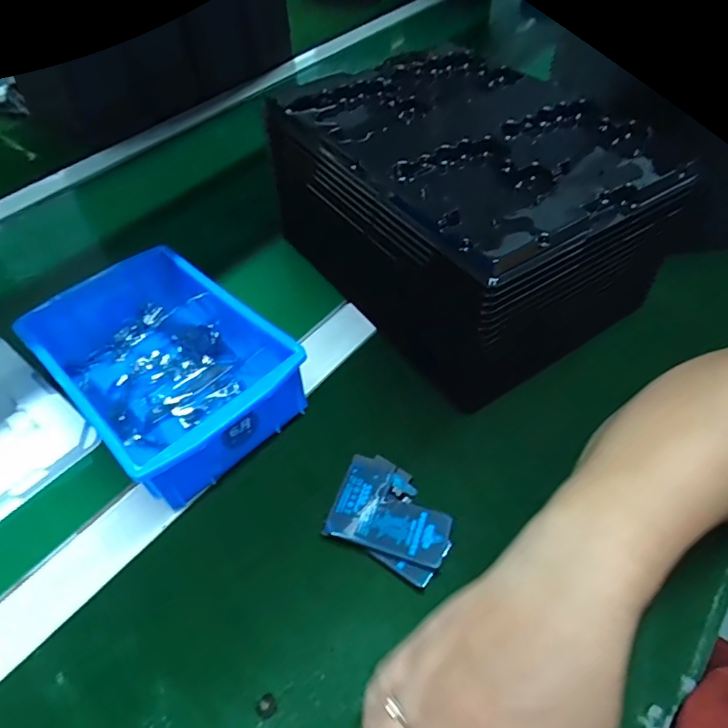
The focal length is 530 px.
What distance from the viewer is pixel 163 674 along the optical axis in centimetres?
29.6

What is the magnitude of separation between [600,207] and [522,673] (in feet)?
0.895

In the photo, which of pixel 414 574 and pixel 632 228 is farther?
pixel 632 228

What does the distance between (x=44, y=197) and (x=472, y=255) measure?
56.8 cm

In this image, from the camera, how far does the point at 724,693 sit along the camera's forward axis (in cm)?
25.6

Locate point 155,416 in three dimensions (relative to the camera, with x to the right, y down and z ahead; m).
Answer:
(-0.158, 0.040, 0.401)

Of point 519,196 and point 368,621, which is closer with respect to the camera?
point 368,621

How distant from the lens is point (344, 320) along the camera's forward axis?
47.6 cm

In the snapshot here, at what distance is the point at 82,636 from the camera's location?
1.013 feet

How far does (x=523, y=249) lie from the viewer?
31.8 cm

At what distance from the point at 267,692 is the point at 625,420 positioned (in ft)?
0.814

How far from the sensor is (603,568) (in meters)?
0.229

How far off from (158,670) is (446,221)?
0.309m

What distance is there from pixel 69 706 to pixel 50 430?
0.618ft

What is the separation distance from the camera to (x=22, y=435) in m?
0.396

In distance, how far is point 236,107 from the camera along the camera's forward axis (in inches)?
28.93

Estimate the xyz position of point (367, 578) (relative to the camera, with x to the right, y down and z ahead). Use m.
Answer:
(0.002, 0.132, 0.327)

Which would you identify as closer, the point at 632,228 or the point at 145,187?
the point at 632,228

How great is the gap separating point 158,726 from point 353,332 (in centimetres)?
30.4

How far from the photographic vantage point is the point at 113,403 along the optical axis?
40.9 centimetres

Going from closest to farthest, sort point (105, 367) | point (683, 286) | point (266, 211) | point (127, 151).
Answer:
point (105, 367) < point (683, 286) < point (266, 211) < point (127, 151)

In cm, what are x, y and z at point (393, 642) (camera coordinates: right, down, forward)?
(1.7, 15.7, 29.9)

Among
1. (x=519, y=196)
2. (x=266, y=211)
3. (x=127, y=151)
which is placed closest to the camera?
(x=519, y=196)
